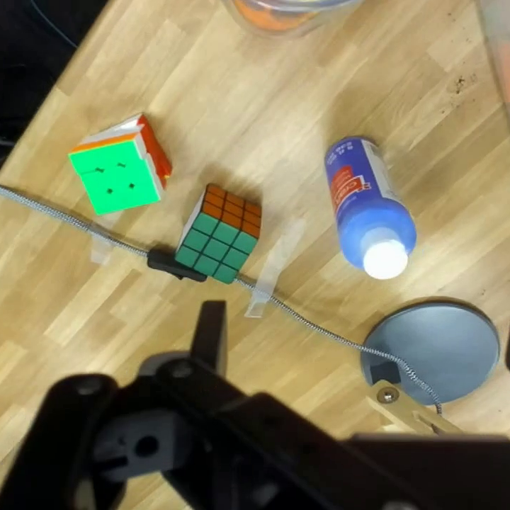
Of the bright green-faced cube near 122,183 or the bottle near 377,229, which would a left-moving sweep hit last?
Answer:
the bright green-faced cube
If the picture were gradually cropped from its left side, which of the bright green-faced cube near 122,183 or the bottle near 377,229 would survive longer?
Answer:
the bottle
